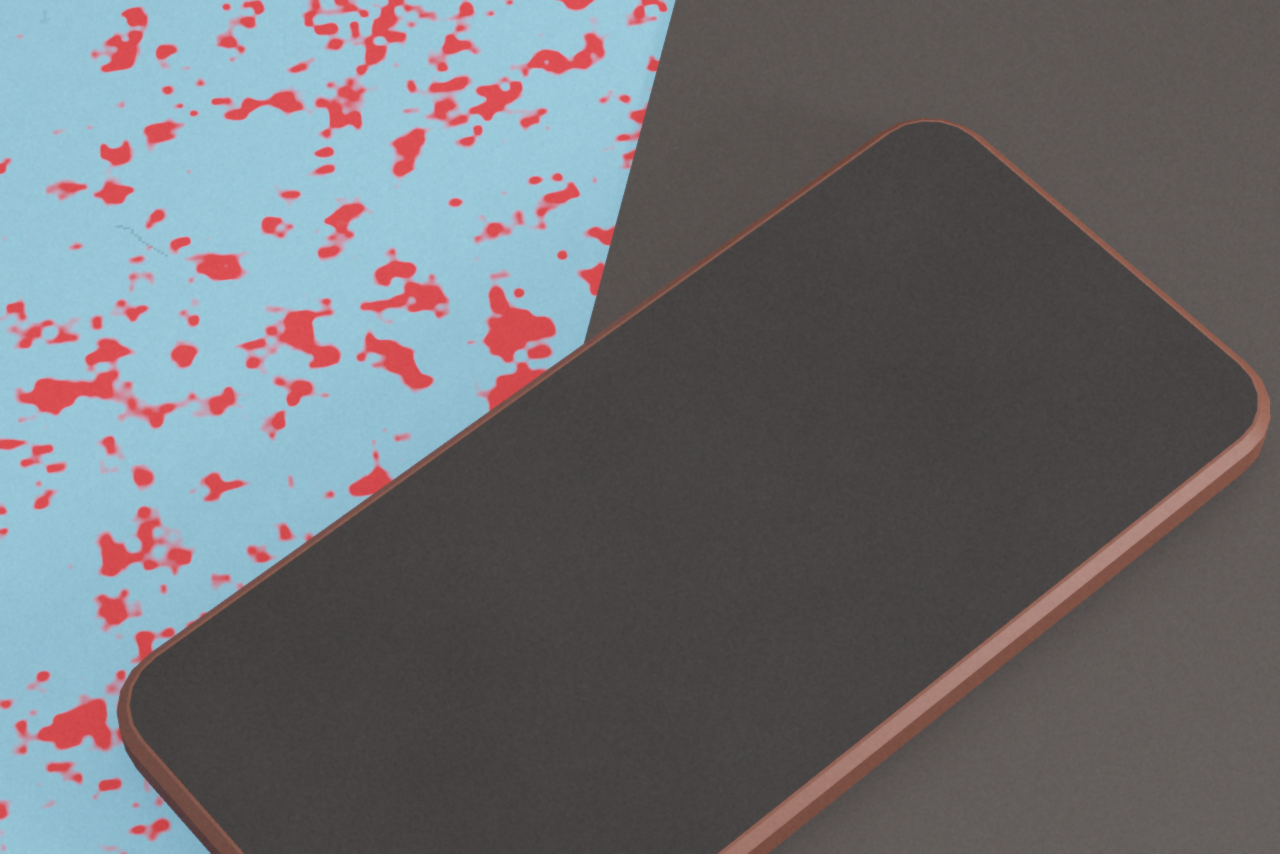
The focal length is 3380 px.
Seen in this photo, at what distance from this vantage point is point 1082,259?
0.487 m

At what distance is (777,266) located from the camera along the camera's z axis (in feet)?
1.599

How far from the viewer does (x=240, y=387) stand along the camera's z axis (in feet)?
1.600

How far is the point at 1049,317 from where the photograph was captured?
48.2 cm

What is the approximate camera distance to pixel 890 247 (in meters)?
0.489

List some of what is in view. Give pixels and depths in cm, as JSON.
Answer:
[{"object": "phone", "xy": [716, 539], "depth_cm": 46.2}]

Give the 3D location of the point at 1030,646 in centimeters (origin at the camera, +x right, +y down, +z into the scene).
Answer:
(5.3, 3.0, 46.2)

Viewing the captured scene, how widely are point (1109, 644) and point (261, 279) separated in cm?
13.6

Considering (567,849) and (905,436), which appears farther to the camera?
(905,436)

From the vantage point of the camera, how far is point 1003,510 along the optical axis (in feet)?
1.523

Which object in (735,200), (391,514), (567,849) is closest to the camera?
(567,849)

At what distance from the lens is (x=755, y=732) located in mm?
446

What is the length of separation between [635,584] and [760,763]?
0.105 feet

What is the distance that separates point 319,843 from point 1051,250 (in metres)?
0.138

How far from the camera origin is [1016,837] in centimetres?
44.6

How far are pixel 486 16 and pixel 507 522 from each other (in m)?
0.098

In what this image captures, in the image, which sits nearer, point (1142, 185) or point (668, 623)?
point (668, 623)

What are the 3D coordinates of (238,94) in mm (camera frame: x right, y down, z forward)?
(-61, -51, 517)
